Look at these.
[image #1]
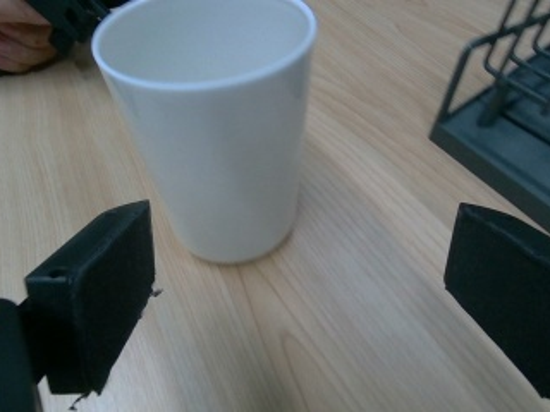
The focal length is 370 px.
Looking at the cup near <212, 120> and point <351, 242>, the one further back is point <351, 242>.
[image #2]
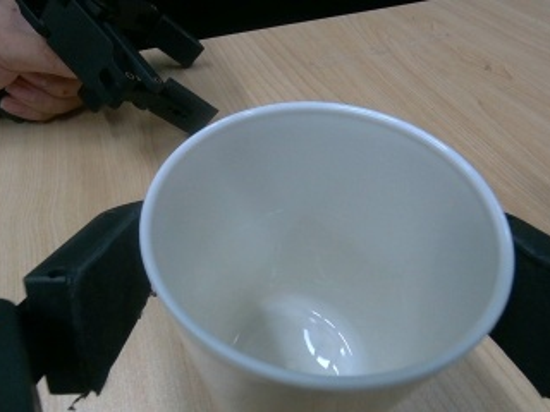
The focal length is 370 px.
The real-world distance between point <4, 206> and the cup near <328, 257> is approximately 191 millimeters.
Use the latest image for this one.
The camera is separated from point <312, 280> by 141 millimeters.
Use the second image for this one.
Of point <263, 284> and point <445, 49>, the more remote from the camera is point <445, 49>.
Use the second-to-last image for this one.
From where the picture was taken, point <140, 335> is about 160 millimeters away.
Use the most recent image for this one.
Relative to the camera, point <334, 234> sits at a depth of 120 millimeters.
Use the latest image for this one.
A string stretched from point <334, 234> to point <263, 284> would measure 37 millimeters.
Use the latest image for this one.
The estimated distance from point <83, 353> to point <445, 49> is 381 millimeters.
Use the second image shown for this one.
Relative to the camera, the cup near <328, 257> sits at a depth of 129 millimeters.
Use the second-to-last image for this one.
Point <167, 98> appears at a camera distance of 104 millimeters.
